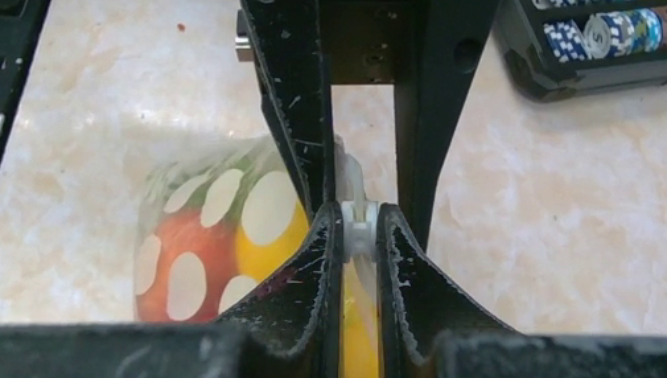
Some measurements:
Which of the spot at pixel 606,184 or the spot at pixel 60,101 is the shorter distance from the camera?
spot at pixel 60,101
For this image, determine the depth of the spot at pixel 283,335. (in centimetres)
7.5
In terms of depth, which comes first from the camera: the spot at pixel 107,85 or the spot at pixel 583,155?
spot at pixel 107,85
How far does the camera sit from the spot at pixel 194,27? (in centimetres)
44.0
